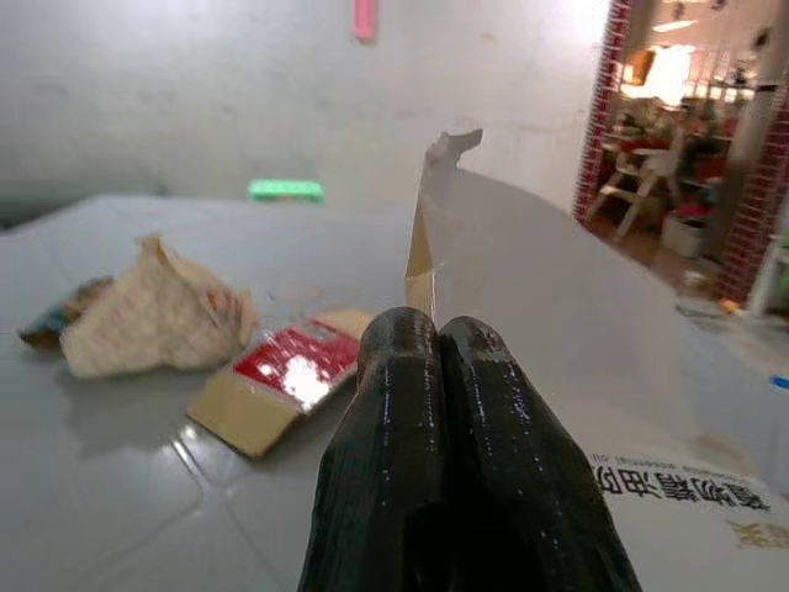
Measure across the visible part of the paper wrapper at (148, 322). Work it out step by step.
Physical size ≈ 7.5 cm
Edges: (109, 289), (200, 366)
Size in the image = sqrt((200 - 109)^2 + (366 - 289)^2) = 119 px
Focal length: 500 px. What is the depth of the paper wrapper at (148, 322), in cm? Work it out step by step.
Distance = focal length * physical size / size in the image = 500 * 7.5 / 119 = 31.5 cm
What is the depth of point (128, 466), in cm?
25.9
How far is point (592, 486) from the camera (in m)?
0.06
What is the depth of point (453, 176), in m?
0.16
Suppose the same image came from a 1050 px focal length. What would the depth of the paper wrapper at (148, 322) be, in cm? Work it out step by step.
Distance = focal length * physical size / size in the image = 1050 * 7.5 / 119 = 66.2 cm
